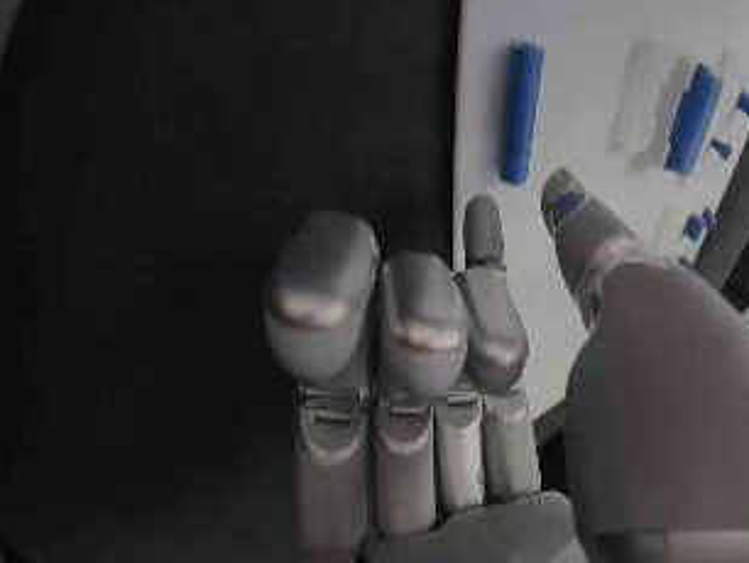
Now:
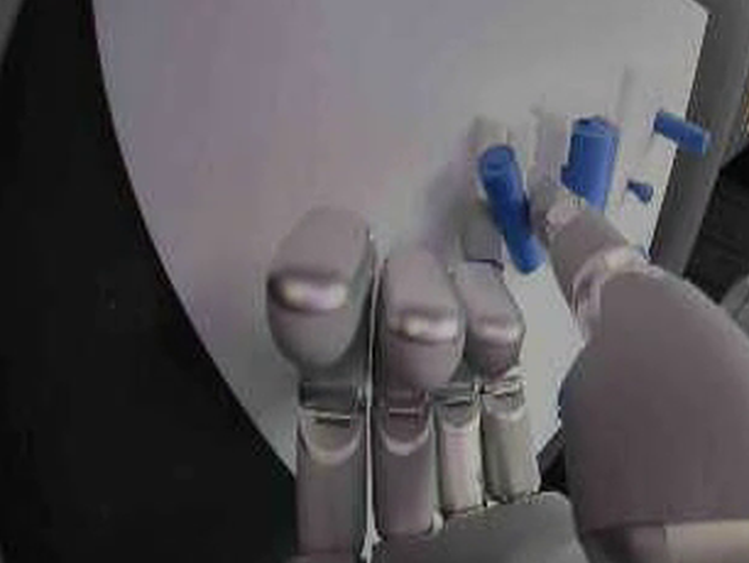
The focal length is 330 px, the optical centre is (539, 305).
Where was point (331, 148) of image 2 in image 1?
[566, 1]
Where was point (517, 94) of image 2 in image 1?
[660, 27]
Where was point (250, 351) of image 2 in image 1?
[474, 106]
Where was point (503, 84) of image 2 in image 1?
[654, 16]
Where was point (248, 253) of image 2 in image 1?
[503, 34]
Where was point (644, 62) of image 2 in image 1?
[736, 44]
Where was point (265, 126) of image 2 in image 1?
out of view
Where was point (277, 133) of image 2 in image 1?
out of view
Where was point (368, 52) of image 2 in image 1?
out of view
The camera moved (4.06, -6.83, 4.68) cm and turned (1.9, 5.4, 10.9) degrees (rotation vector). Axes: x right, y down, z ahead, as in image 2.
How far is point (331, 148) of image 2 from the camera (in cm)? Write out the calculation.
Match in image 1: (566, 1)
Lens distortion: too large to triangulate
Estimated depth ≈ 8.1 cm
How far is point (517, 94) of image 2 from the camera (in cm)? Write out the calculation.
Match in image 1: (660, 27)
Lens distortion: too large to triangulate
Estimated depth ≈ 12.9 cm
